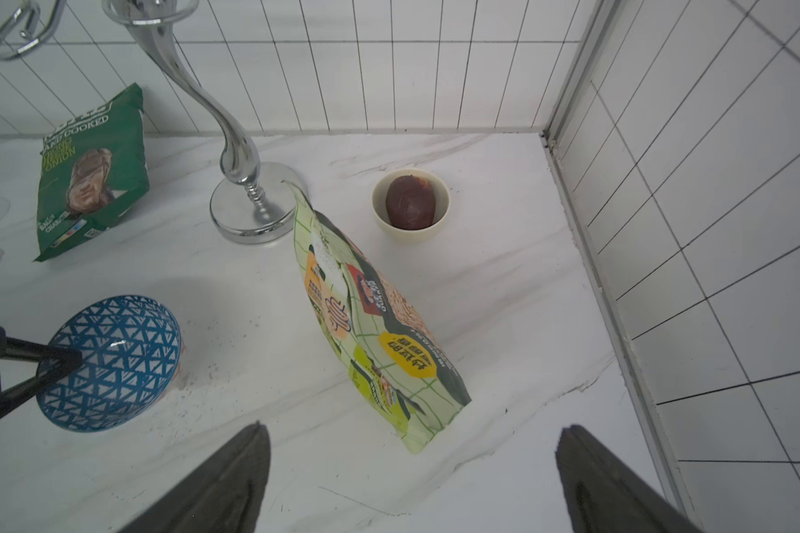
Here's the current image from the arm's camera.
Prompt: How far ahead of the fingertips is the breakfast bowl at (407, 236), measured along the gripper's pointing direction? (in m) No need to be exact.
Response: ~0.33 metres

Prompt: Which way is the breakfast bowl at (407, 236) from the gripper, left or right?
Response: Left

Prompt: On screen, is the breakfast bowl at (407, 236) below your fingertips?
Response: No

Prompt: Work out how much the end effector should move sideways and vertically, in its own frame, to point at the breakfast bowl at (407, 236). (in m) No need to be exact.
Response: Left 0.02 metres, then down 0.06 metres

